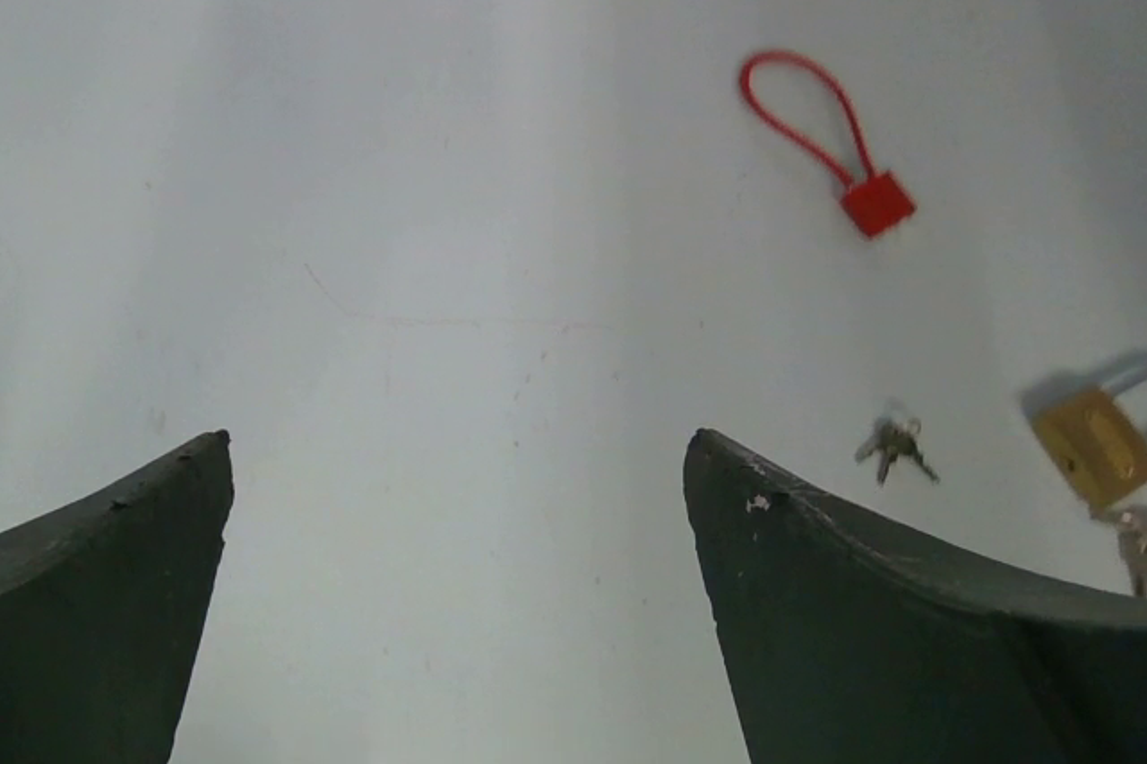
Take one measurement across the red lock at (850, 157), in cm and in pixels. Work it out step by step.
True span ≈ 13.9 cm
Edges: (758, 54), (904, 218)
Span in the image = sqrt((904 - 758)^2 + (218 - 54)^2) = 220 px
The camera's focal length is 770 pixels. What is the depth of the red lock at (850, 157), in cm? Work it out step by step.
Depth = focal length * true span / span in the image = 770 * 13.9 / 220 = 48.6 cm
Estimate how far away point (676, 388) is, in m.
0.404
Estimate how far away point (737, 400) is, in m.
0.407
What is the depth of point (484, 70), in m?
0.455
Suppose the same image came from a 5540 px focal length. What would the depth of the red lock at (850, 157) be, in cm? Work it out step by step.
Depth = focal length * true span / span in the image = 5540 * 13.9 / 220 = 350.0 cm
